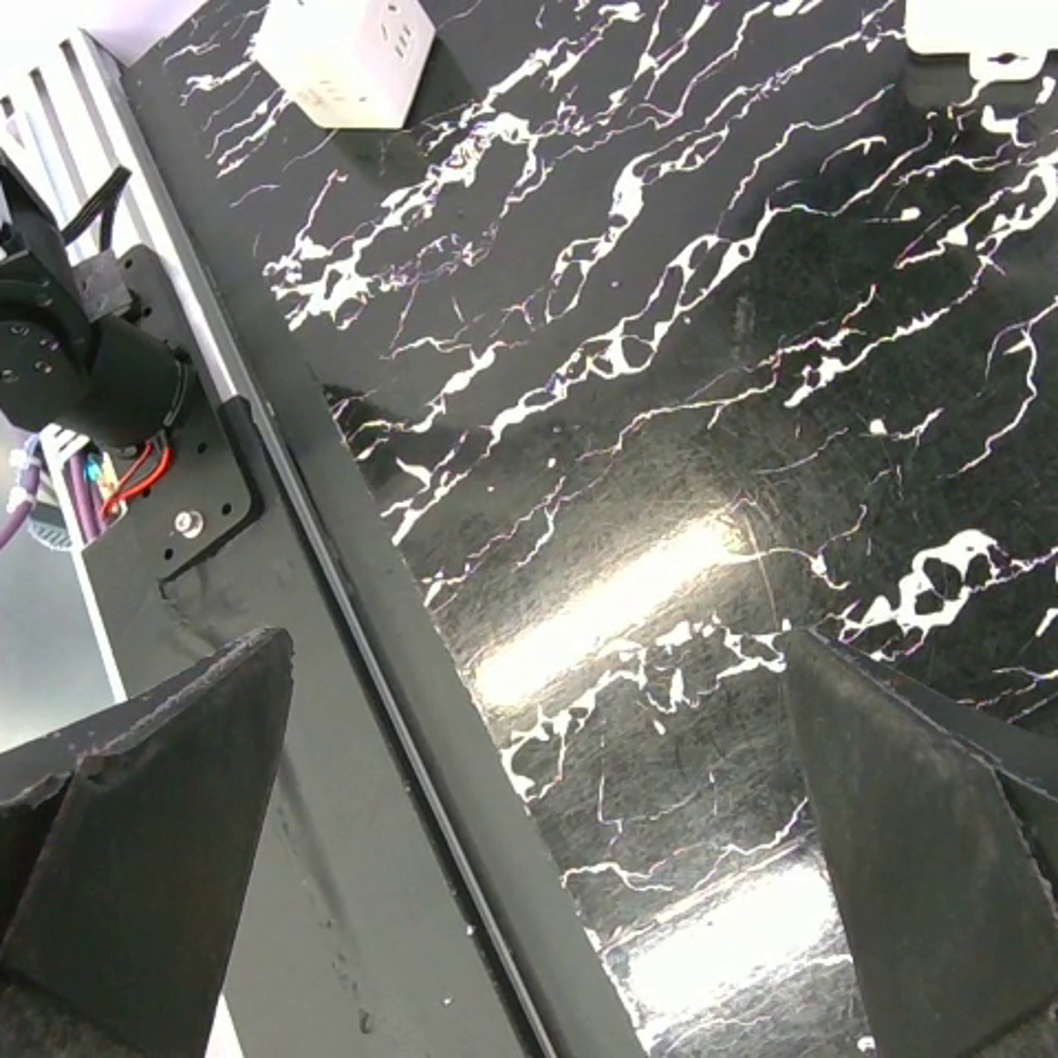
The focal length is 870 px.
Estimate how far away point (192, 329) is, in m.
0.471
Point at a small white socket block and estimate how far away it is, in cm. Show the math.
Pixel: (347, 56)
Endpoints: (261, 65), (424, 65)
Apparent size = 424 - 261 = 163 px
Actual size ~ 8.2 cm
Depth = focal length * actual size / apparent size = 870 * 8.2 / 163 = 43.8 cm
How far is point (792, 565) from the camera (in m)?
0.329
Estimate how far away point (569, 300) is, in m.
0.392
